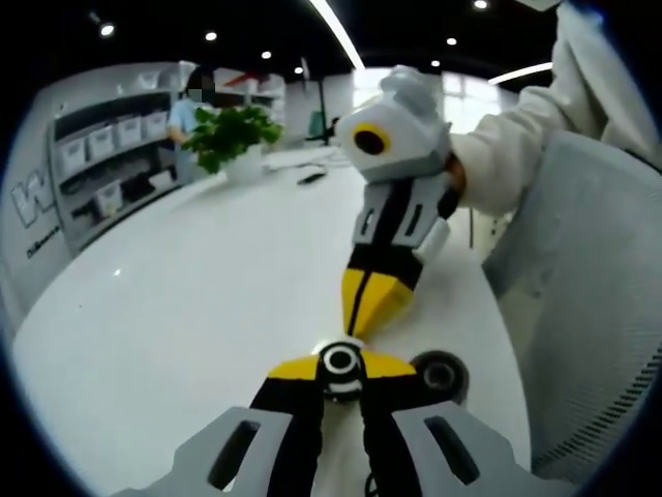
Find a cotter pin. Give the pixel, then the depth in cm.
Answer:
I can't tell, because I don't see any cotter pin.
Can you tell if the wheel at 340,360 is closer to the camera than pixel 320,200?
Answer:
Yes.
